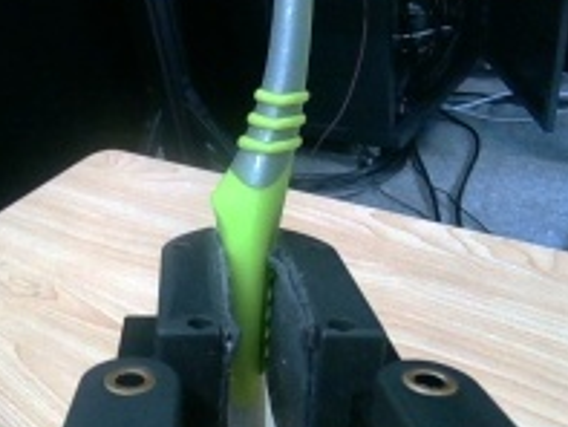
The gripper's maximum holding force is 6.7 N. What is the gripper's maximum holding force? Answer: 6.7 N
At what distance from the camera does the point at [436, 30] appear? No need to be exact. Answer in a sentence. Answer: Looking through the camera, the point at [436, 30] is about 6 feet away.
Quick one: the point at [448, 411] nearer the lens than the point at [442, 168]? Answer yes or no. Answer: yes
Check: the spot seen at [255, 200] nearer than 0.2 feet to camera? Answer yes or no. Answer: no
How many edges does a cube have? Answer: 12 edges
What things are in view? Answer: There is a green and grey handle-like object, a black gripper, a light wood-grain table, and some cables in the background.
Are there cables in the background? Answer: Yes, several cables are lying on the floor behind the table.
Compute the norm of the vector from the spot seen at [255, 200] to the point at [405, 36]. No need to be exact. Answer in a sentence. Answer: The actual distance between the spot seen at [255, 200] and the point at [405, 36] is close to 6 feet.
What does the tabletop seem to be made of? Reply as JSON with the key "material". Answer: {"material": "wood or wood-look laminate"}
